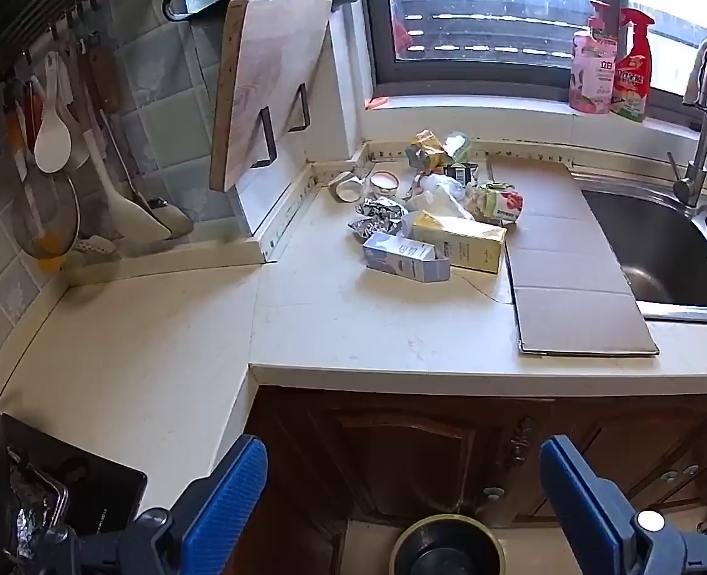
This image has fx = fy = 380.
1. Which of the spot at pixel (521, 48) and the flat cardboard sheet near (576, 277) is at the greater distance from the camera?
The spot at pixel (521, 48)
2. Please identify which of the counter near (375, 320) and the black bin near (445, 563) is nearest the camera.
The counter
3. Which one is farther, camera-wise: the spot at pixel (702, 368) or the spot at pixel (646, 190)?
The spot at pixel (646, 190)
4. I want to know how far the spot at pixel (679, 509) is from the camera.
Approximately 25.5 inches
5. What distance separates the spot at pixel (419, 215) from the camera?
Approximately 19.2 inches
